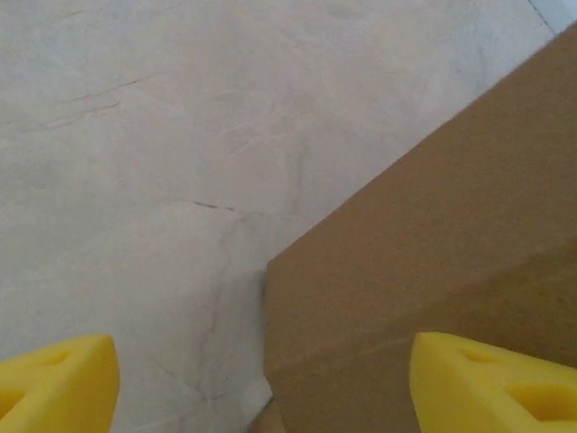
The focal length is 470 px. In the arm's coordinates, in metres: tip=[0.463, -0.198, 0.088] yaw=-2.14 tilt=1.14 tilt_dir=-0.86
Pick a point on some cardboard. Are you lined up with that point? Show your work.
Cardboard: at (503, 236)
Where the gripper would land, going straight down: (145, 407)
Offset right in the picture: about 0.023 m
Offset up in the picture: about 0.015 m
Picture right, in the arm's axes = (cos(yaw), sin(yaw)) = (cos(-2.14), sin(-2.14)) = (-0.539, -0.842)
Picture up, in the arm's axes = (-sin(yaw), cos(yaw)) = (0.842, -0.539)
Move = offset right * picture right + offset up * picture up = 0.023 * (-0.539, -0.842) + 0.015 * (0.842, -0.539) = (0.000, -0.027) m
Target = tip + move = (0.463, -0.198) + (0.000, -0.027) = (0.463, -0.225) m
Distance to move = sqrt(0.000^2 + (-0.027)^2) = 0.027 m
Lined up (within 0.02 m)? 0.027 >= 0.02, so no
